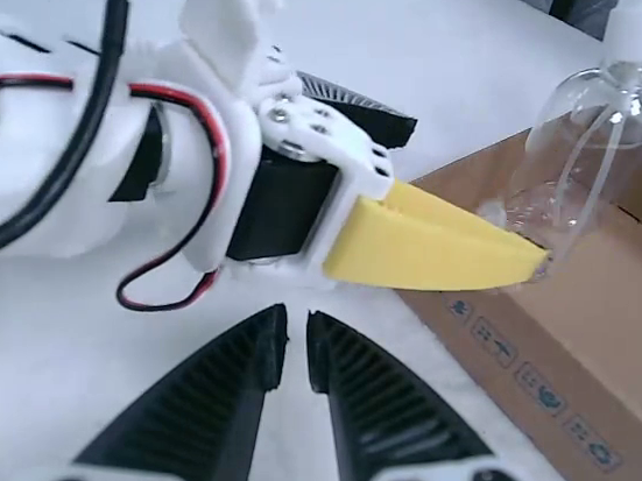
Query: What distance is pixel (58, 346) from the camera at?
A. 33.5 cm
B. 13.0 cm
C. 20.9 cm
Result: C
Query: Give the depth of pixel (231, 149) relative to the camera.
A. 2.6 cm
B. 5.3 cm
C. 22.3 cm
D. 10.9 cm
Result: D
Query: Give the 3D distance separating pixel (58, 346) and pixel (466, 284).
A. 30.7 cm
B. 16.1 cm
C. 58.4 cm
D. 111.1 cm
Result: B
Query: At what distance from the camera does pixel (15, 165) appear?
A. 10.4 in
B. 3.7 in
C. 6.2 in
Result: B
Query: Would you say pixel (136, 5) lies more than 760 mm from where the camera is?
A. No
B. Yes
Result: A
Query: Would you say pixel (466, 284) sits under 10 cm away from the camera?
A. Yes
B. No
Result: B
